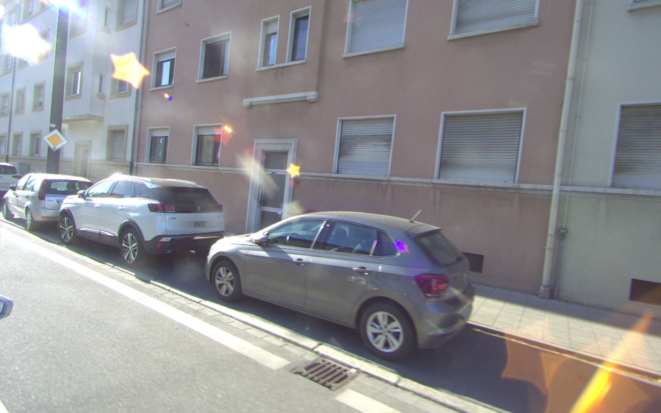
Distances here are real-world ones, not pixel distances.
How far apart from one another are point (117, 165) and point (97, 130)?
2.99 m

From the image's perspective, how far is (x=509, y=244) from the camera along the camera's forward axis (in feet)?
22.6

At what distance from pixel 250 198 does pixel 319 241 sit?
23.9 ft

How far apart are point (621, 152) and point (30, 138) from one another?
30278 millimetres

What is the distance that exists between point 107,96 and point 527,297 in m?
19.3

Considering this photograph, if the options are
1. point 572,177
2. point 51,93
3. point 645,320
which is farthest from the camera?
point 51,93

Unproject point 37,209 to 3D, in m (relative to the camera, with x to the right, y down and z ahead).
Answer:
(-7.52, -0.16, 8.65)

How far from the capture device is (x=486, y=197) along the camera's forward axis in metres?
7.15

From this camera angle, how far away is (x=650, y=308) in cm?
571

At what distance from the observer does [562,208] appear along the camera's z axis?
644cm

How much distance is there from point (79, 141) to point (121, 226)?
15790mm

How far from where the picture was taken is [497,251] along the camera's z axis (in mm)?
7004

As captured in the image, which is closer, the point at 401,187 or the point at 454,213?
the point at 454,213

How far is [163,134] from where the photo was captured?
14154 mm

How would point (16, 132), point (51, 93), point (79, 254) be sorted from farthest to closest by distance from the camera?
point (16, 132), point (51, 93), point (79, 254)

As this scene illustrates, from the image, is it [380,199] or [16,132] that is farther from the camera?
[16,132]

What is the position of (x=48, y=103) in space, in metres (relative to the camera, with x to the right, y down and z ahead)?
(-17.45, -6.63, 20.91)

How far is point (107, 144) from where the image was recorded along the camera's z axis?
54.0 feet

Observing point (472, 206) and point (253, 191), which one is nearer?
point (472, 206)

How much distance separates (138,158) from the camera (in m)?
14.9

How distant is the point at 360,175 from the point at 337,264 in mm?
5317

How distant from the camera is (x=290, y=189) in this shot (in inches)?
395

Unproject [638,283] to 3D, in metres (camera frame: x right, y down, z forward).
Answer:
(5.42, 1.15, 6.01)
